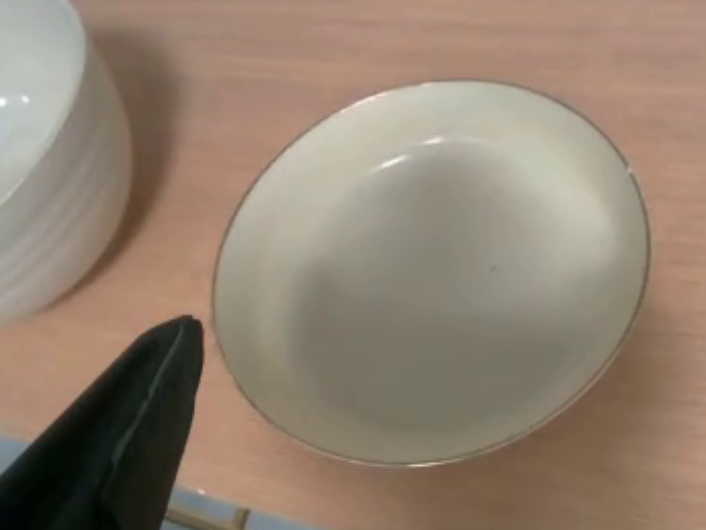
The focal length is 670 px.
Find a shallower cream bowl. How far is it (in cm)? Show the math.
Location: (432, 271)
Edge pixels: (230, 374), (631, 173)
Apparent size = √((631 − 230)² + (374 − 173)²) = 449 px
Physical size ≈ 15.3 cm
Depth = focal length × physical size / apparent size = 670 × 15.3 / 449 = 22.8 cm
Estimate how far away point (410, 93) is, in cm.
26.0
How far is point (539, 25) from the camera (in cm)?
29.7
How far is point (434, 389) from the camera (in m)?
0.223
